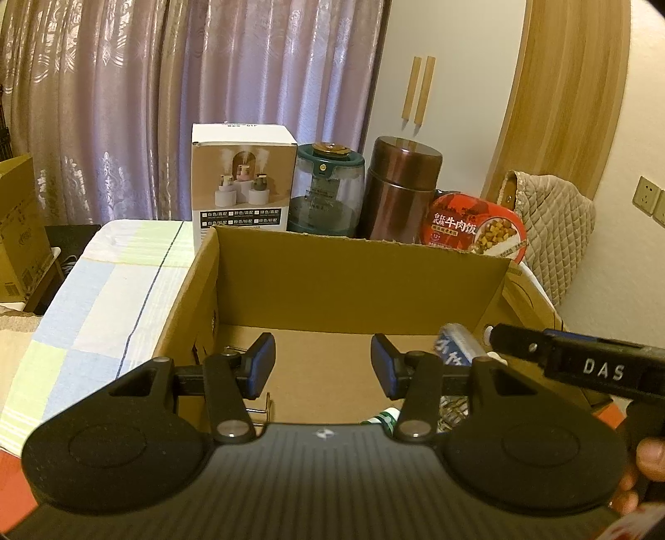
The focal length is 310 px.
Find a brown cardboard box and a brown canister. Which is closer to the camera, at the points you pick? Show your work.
Brown cardboard box: pixel (322, 293), depth ≈ 32.2 cm
Brown canister: pixel (402, 173), depth ≈ 43.0 cm
Compare the depths: 32.2 < 43.0
Closer: brown cardboard box
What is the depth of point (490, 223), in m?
0.490
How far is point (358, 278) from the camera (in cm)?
31.4
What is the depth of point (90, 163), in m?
1.063
